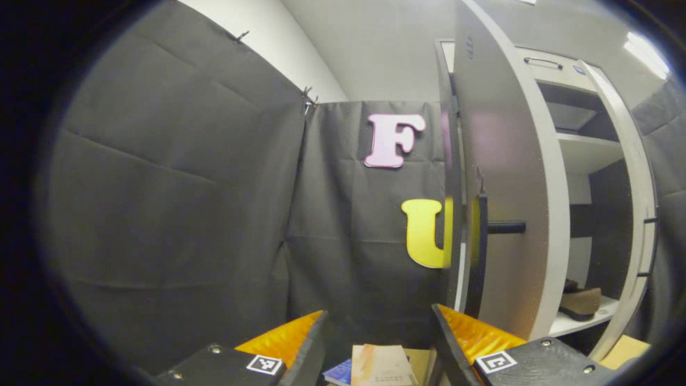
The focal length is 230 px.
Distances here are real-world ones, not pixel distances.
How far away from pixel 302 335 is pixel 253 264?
0.798 meters

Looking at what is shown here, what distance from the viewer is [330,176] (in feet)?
3.435

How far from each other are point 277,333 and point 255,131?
0.923m

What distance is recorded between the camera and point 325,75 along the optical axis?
2318 mm

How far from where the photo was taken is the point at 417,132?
1.030 metres

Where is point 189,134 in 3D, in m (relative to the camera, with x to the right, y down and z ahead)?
(-0.507, -0.215, 0.578)

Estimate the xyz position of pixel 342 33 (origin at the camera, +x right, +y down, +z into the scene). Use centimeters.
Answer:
(-8.8, -191.8, 180.8)

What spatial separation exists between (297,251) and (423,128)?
91.1 cm

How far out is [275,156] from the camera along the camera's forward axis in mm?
977

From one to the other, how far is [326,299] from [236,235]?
49.0 cm

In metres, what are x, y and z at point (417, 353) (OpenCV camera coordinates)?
(0.283, 0.774, 0.674)

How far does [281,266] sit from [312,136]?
2.440 ft

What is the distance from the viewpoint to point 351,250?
36.07 inches

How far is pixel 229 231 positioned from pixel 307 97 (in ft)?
3.145

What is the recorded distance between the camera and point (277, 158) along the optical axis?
3.227ft

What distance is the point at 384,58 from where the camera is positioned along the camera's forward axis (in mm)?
2126

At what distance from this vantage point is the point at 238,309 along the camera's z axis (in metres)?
0.667

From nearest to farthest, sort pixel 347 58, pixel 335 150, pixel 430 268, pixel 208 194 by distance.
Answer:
pixel 208 194 < pixel 430 268 < pixel 335 150 < pixel 347 58

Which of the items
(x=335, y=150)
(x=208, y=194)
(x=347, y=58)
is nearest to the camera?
(x=208, y=194)

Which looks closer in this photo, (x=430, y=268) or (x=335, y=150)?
(x=430, y=268)

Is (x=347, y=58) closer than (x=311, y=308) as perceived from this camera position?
No

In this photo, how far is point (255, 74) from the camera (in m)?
0.851

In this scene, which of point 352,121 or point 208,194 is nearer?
point 208,194
